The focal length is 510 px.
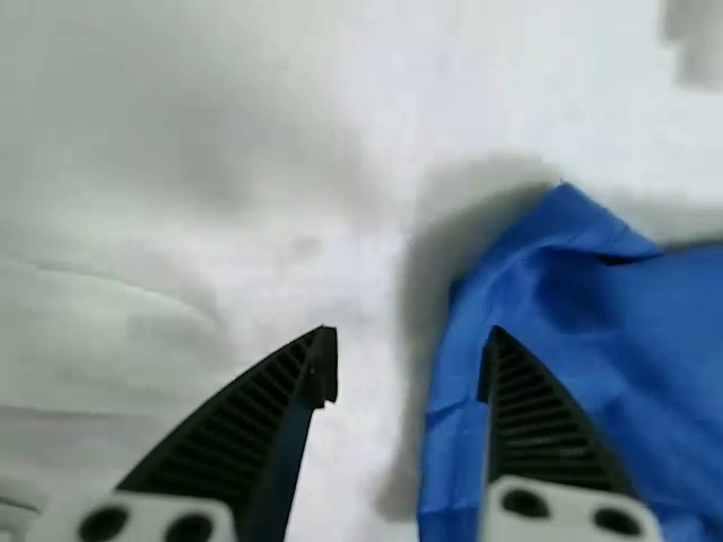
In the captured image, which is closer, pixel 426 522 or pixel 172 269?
pixel 172 269

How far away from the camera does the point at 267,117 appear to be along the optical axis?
14.0 centimetres

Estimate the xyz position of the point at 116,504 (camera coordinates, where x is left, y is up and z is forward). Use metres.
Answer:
(0.035, -0.034, 0.074)

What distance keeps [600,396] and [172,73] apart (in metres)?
0.170

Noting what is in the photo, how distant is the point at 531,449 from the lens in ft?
0.287

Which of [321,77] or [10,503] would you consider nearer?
[321,77]

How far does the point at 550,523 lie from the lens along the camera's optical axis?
7.1cm

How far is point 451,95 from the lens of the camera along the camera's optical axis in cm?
13.8

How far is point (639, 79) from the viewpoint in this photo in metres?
0.137

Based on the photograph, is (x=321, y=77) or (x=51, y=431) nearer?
(x=321, y=77)

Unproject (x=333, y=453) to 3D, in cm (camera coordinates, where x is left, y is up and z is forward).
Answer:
(1.0, -6.7, 18.9)

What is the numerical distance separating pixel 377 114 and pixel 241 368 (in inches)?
3.73

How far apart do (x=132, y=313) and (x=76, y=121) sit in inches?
2.35

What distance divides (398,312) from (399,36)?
0.265 feet

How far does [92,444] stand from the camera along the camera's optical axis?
0.592 feet

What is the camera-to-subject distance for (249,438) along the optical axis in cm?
9.3

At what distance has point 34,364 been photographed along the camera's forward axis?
0.548ft
